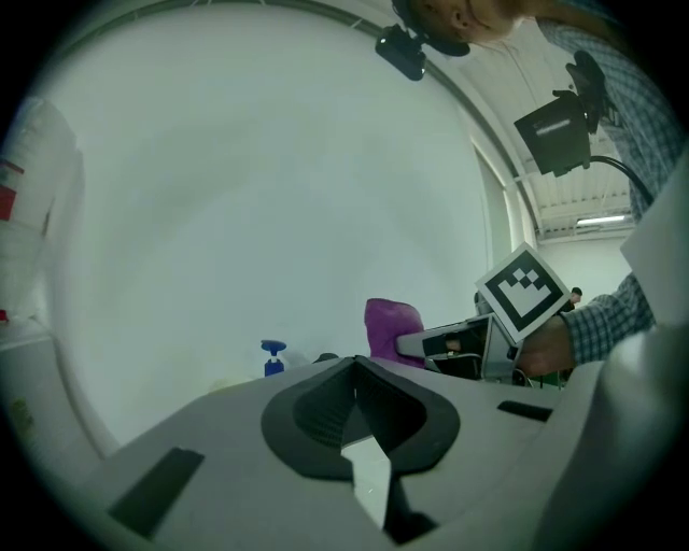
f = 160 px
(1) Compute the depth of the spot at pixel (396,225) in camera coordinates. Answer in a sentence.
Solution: Along the camera's viewing axis, the spot at pixel (396,225) is 39.2 centimeters out.
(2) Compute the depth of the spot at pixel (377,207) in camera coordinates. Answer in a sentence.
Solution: Along the camera's viewing axis, the spot at pixel (377,207) is 36.8 centimeters out.
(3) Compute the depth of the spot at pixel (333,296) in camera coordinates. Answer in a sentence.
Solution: Along the camera's viewing axis, the spot at pixel (333,296) is 31.3 centimeters out.
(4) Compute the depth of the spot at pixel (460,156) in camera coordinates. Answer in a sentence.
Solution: Along the camera's viewing axis, the spot at pixel (460,156) is 64.5 centimeters out.
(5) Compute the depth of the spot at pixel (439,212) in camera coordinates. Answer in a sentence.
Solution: Along the camera's viewing axis, the spot at pixel (439,212) is 48.5 centimeters out.
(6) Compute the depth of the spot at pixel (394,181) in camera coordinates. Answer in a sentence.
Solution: Along the camera's viewing axis, the spot at pixel (394,181) is 40.0 centimeters out.
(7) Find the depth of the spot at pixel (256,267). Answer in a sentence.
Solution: The spot at pixel (256,267) sits 25.7 centimeters from the camera.
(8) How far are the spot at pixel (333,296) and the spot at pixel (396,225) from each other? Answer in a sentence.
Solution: The distance from the spot at pixel (333,296) to the spot at pixel (396,225) is 23.9 centimeters.
